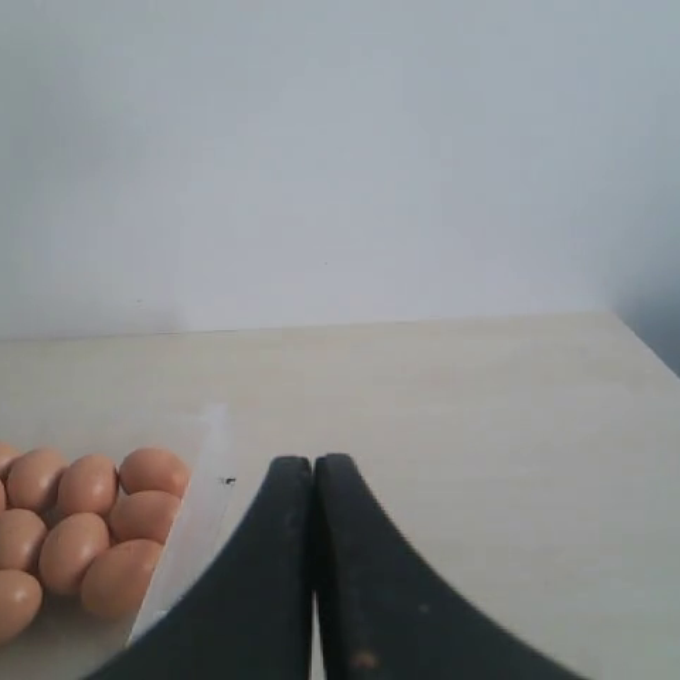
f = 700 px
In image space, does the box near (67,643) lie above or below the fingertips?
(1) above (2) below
2
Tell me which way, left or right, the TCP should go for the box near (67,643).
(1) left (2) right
1
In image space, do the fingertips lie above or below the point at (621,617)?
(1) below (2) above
2
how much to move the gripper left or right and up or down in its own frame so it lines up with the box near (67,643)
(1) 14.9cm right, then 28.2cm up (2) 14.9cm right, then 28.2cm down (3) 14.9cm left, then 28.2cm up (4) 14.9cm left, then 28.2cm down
4
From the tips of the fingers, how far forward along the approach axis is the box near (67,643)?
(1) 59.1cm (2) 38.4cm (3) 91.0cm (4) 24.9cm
4
